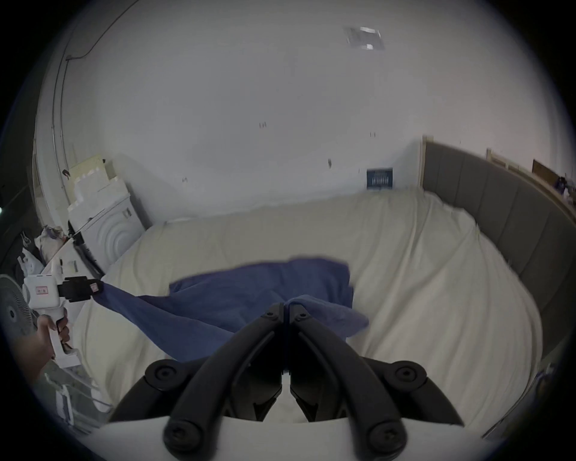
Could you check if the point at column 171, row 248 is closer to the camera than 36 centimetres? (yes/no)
no

